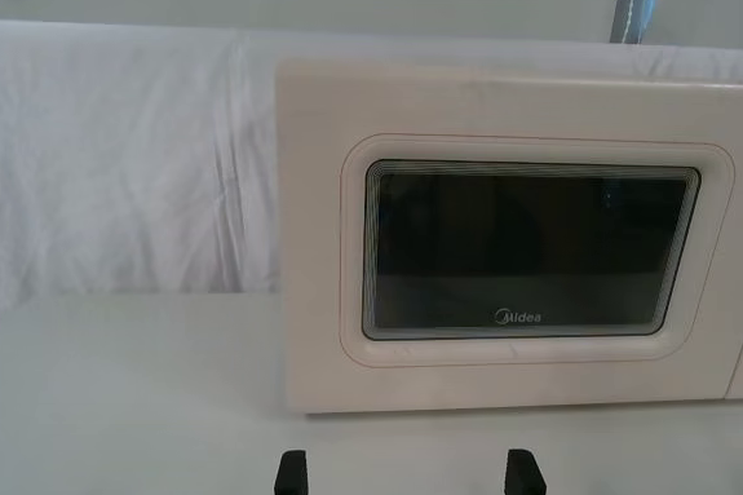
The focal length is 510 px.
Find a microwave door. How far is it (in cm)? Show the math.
Location: (530, 251)
Edge pixels: (364, 249), (679, 256)
Span in the image = √((679 − 364)² + (256 − 249)²) = 315 px
Physical span ≈ 22.7 cm
Distance = focal length × physical span ÷ span in the image = 510 × 22.7 ÷ 315 = 36.8 cm
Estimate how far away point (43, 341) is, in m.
0.501
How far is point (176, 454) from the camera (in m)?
0.364
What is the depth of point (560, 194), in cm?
33.8
